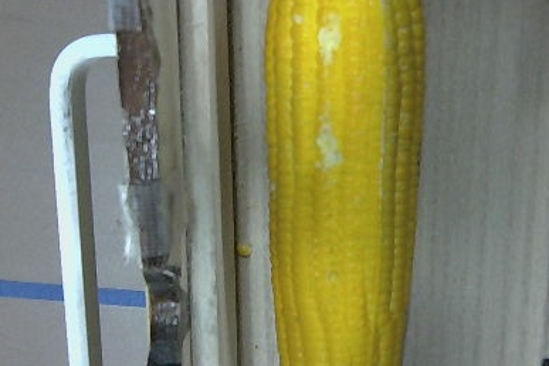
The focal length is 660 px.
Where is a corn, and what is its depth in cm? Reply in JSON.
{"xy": [346, 23], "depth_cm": 18.9}
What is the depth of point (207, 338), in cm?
21.4
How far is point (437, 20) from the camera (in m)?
0.234
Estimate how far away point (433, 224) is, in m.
0.249
